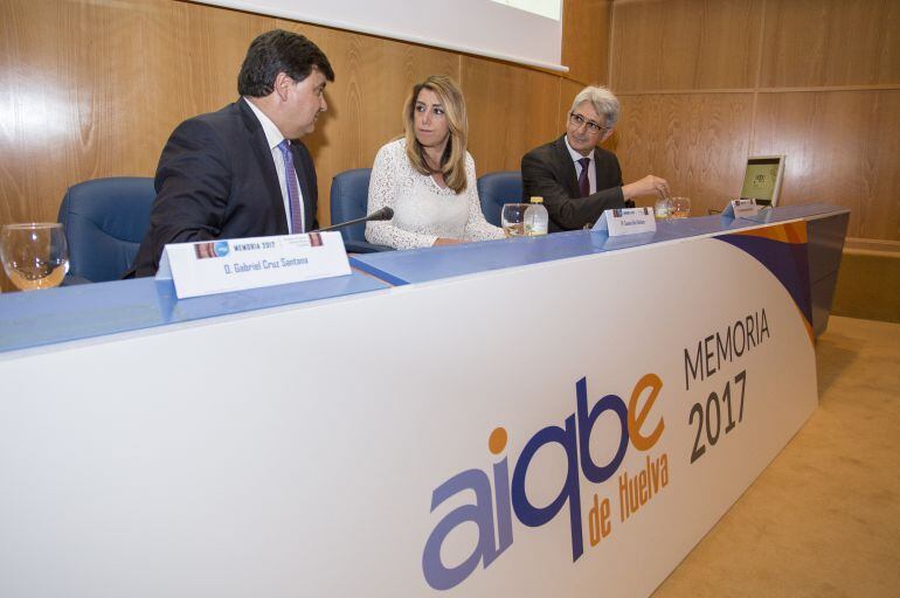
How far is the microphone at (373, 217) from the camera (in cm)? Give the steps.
Edges: (314, 230), (393, 215)
True size across the line of sight ≈ 16.4 cm
Apparent size = √((393 − 314)² + (230 − 215)²) = 80 px
Focal length ≈ 590 px
Depth = focal length × true size / apparent size = 590 × 16.4 / 80 = 121.0 cm
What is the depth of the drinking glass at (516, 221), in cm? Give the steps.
Edges: (514, 202), (514, 237)
True size across the line of sight ≈ 9.7 cm
Apparent size = 237 − 202 = 35 px
Depth = focal length × true size / apparent size = 590 × 9.7 / 35 = 163.5 cm
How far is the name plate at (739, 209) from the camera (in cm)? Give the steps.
Edges: (724, 208), (762, 208)
True size across the line of sight ≈ 13.3 cm
Apparent size = 762 − 724 = 38 px
Depth = focal length × true size / apparent size = 590 × 13.3 / 38 = 206.5 cm
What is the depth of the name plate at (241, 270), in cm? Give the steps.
Edges: (155, 276), (345, 249)
True size across the line of sight ≈ 25.2 cm
Apparent size = √((345 − 155)² + (276 − 249)²) = 192 px
Depth = focal length × true size / apparent size = 590 × 25.2 / 192 = 77.4 cm
